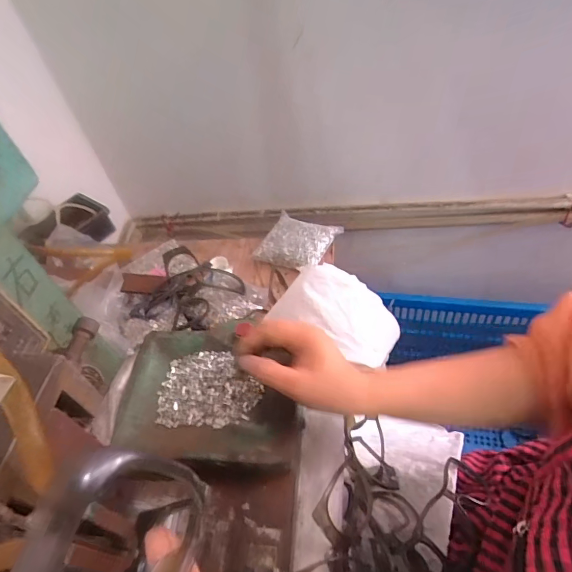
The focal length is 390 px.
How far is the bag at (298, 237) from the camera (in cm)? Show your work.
Opposite edges: (253, 257), (343, 228)
True size ≈ 18.4 cm
Size in pixels = √((343 - 253)² + (257 - 228)²) = 95 px
Depth = focal length · true size / size in pixels = 390 · 18.4 / 95 = 75.5 cm
